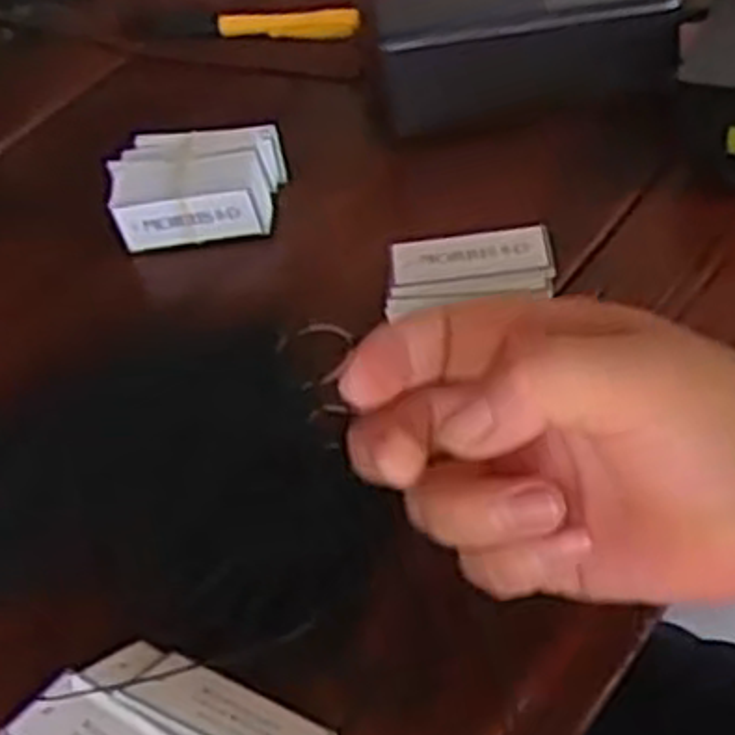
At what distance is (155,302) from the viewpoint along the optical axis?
0.500m

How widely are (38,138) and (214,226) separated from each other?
131 mm

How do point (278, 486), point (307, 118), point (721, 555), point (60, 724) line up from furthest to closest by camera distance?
1. point (307, 118)
2. point (278, 486)
3. point (60, 724)
4. point (721, 555)

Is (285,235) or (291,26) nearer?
(285,235)

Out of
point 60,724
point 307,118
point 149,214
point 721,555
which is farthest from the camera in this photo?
point 307,118

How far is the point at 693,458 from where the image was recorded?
28.0 cm

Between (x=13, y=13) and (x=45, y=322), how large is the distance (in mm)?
355

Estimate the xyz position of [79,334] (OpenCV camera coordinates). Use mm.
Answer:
(-110, -12, 486)

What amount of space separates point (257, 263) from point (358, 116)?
0.100 meters

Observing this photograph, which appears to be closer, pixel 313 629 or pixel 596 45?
pixel 313 629

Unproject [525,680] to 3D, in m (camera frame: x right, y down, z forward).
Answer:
(0.044, 0.088, 0.341)

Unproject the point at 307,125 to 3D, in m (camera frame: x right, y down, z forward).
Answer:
(-0.026, -0.107, 0.559)

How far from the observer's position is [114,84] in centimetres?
61.4

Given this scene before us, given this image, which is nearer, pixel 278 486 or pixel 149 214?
pixel 278 486

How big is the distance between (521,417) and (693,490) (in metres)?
0.045

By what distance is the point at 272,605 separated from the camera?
0.367 metres

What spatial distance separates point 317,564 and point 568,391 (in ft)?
0.406

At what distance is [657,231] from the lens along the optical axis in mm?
478

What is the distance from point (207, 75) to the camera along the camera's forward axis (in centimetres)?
61.7

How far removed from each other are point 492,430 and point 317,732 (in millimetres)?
110

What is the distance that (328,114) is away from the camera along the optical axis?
0.569 meters

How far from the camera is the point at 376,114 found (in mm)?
559

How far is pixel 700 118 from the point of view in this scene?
0.474 m
